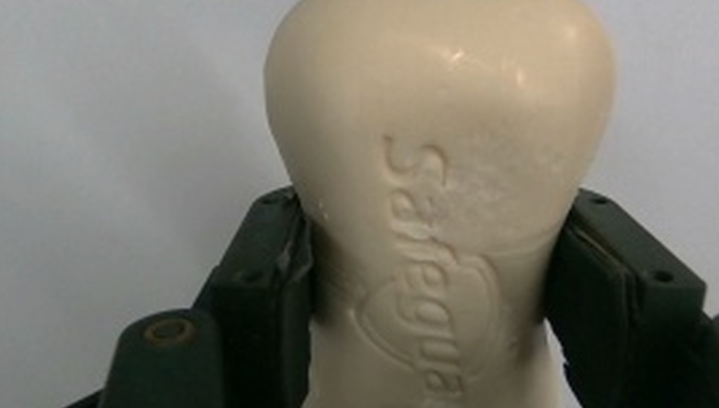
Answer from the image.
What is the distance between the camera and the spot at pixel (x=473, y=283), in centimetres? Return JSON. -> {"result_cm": 8.5}
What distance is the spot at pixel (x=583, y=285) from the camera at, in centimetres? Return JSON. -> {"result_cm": 8.2}
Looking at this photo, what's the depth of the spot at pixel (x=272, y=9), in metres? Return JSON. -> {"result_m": 0.206}
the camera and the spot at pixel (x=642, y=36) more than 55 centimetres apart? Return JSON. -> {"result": false}
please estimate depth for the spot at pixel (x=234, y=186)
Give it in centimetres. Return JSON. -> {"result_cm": 19.7}
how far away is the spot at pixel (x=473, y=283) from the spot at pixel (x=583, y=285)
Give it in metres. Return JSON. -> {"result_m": 0.016}
